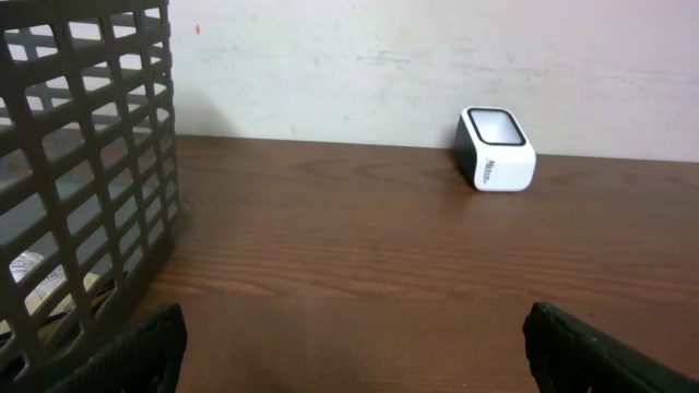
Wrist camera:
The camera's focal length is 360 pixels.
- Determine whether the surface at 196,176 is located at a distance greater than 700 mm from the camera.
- No
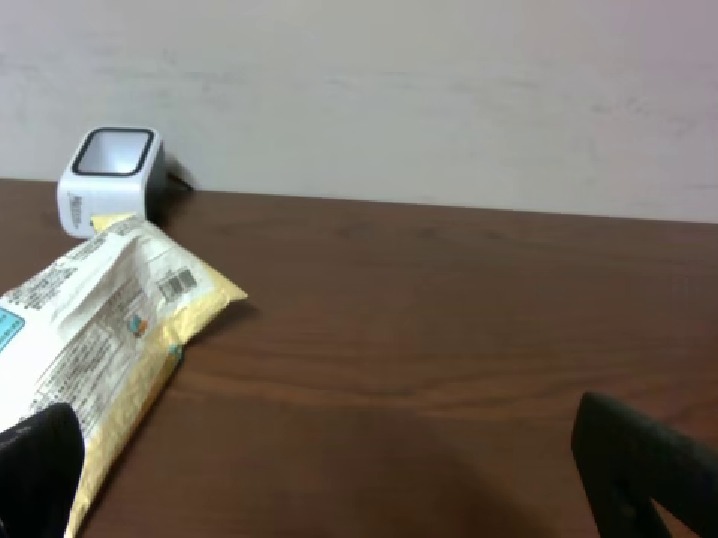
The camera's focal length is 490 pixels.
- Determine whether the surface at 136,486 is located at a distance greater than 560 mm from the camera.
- No
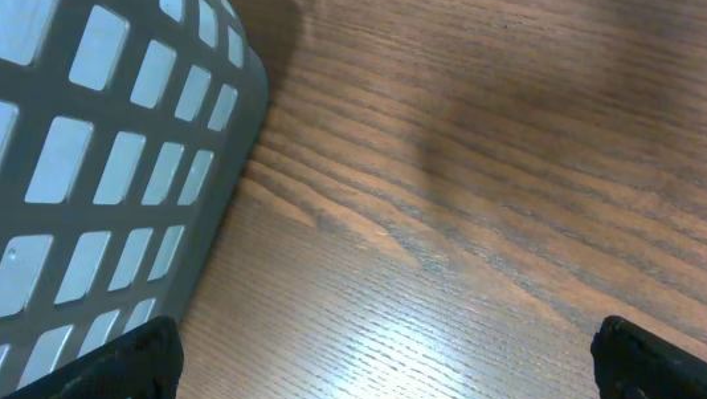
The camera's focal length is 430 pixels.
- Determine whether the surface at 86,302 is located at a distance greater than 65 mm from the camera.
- Yes
